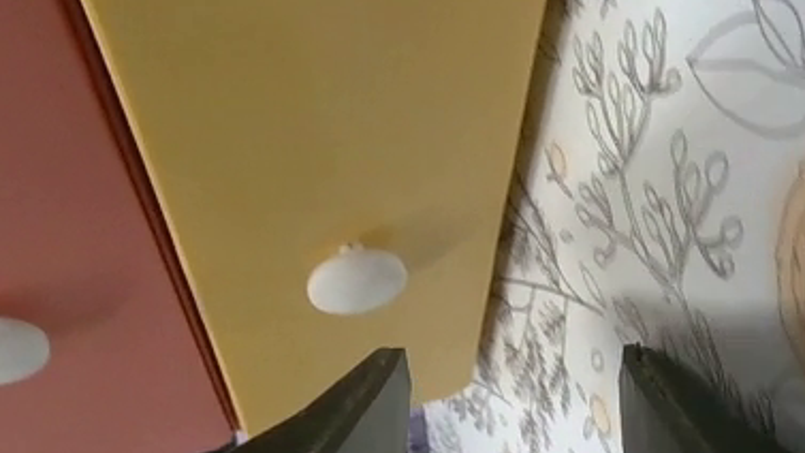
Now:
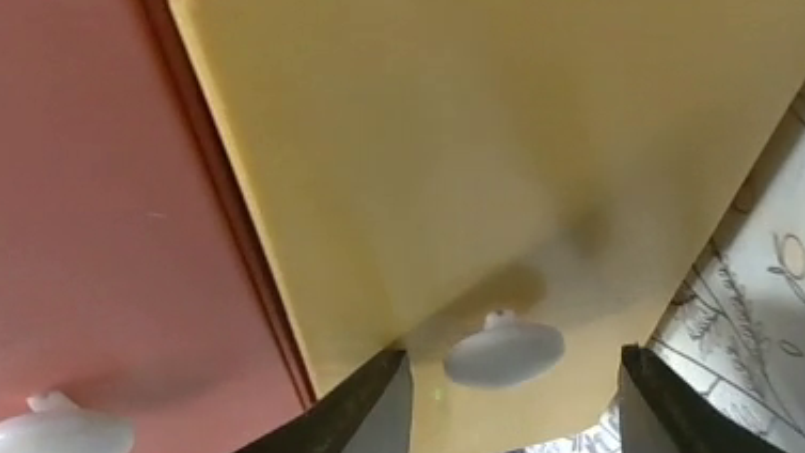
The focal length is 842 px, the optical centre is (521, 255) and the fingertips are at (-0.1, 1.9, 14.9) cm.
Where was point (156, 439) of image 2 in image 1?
[70, 354]
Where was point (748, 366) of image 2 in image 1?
[547, 265]
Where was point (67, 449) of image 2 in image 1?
out of view
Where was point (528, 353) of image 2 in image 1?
[375, 276]
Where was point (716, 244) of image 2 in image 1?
[519, 176]
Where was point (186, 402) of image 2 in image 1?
[86, 321]
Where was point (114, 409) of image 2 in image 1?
[32, 322]
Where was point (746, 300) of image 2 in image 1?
[539, 210]
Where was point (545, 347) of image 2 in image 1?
[389, 270]
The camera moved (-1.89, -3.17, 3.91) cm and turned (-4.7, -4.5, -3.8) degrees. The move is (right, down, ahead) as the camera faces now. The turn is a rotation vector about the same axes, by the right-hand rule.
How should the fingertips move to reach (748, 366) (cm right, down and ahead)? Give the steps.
In image 1: (547, 265)
Lens distortion: small
Without the rotation = (547, 265) rotated by (4.7, 4.5, 3.8) degrees = (615, 200)
Disparity in y = 200 − 366 = -166 px
Pixels from centre = 200 − 255 = -55 px
Depth = (focal length × move down − pixels from centre × move ahead) ÷ disparity = (842 × (-3.17) − (-55) × 3.91) ÷ (-166) = (-2669.14 − (-215.05)) ÷ (-166) = -2454.09 ÷ (-166) = 14.8 cm
Right of the camera = (x − centre x) × depth ÷ focal length = (748 − 521) × 14.8 ÷ 842 = 4.0 cm
Down from the camera = (y − centre y) × depth ÷ focal length = (366 − 255) × 14.8 ÷ 842 = 2.0 cm
From the fingertips = (right, down, depth) − fingertips = (4.0, 2.0, 14.8) − (-0.1, 1.9, 14.9) = (4.1, 0.1, -0.1) cm
Between the fingers? maybe
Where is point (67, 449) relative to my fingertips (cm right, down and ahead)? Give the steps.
In image 1: out of view, so can't triangulate
Estimated depth ≈ 13.6 cm
Right of the camera = (x − centre x) × depth ÷ focal length = (67 − 521) × 13.6 ÷ 842 = -7.3 cm
Down from the camera = (y − centre y) × depth ÷ focal length = (449 − 255) × 13.6 ÷ 842 = 3.1 cm
From the fingertips = (right, down, depth) − fingertips = (-7.3, 3.1, 13.6) − (-0.1, 1.9, 14.9) = (-7.2, 1.2, -1.3) cm
Between the fingers? no
